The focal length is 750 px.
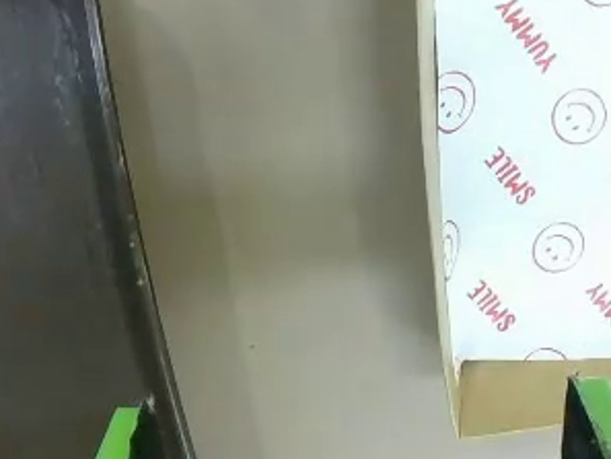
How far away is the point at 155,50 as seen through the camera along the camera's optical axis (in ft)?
0.69

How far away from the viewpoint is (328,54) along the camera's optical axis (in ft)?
0.69

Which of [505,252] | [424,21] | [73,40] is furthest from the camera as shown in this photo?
[505,252]

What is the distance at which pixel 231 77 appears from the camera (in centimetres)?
21.3

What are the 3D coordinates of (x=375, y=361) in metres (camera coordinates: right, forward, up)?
(0.023, 0.247, -0.044)

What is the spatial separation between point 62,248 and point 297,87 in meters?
0.09

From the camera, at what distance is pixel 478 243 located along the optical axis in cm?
23.0

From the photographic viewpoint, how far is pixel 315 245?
0.761 feet

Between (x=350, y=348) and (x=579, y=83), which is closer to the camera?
(x=579, y=83)

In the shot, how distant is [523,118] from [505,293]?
0.06 m

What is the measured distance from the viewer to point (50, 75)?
20.9 centimetres

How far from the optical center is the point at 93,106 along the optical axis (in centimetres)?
21.2

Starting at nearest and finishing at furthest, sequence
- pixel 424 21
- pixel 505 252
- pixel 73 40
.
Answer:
pixel 424 21 < pixel 73 40 < pixel 505 252

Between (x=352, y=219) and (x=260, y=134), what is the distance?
0.127 feet

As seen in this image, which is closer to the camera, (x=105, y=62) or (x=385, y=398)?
(x=105, y=62)

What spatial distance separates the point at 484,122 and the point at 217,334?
10.9 centimetres

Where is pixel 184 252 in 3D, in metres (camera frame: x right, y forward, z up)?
(-0.038, 0.233, -0.007)

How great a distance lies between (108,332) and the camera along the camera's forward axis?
0.782 ft

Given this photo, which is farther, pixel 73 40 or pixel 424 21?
pixel 73 40

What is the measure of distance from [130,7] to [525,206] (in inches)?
5.29

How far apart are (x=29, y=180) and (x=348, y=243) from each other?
0.10m

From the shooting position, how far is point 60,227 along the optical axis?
22.6cm

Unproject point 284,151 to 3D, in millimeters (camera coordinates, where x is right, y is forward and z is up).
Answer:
(-6, 221, 23)
